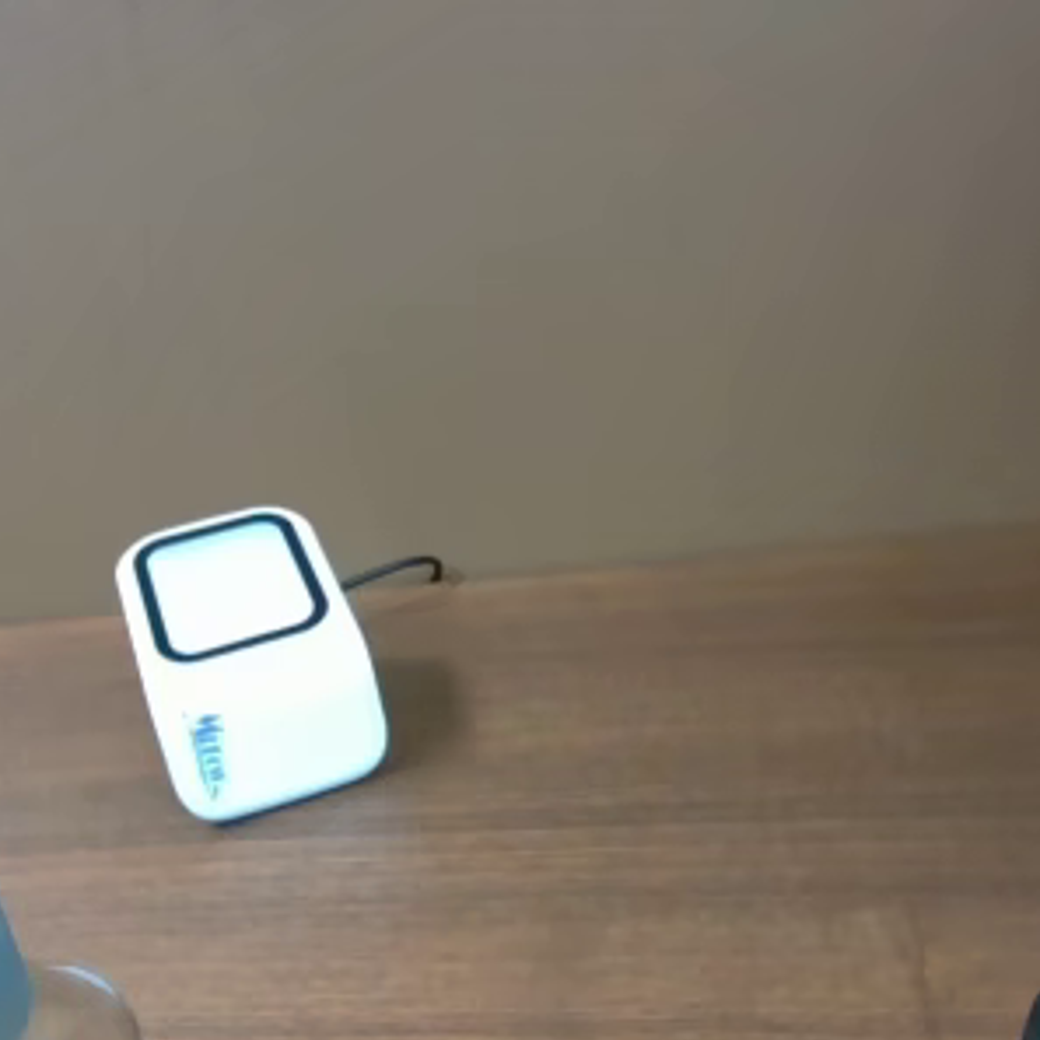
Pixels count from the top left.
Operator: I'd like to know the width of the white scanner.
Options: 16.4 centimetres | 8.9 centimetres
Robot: 8.9 centimetres
